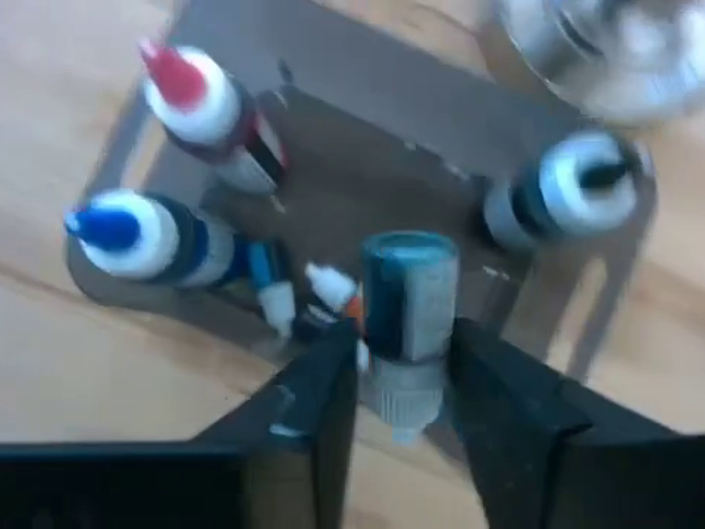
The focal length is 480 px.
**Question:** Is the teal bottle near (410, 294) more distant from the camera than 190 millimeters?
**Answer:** No

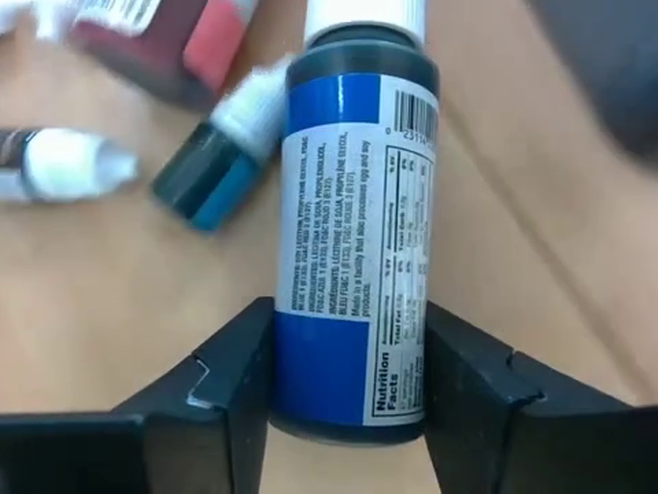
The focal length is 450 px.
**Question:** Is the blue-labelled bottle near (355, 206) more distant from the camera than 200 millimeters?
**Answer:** No

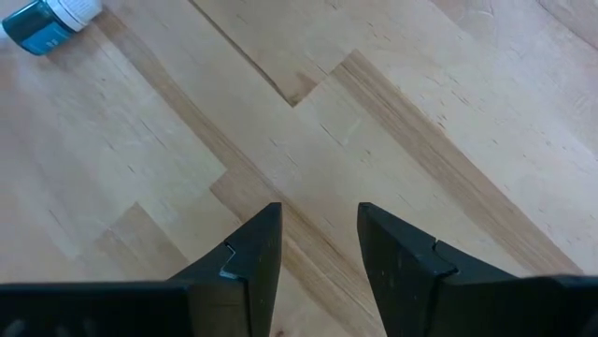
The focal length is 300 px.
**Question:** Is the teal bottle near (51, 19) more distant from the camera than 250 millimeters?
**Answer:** No

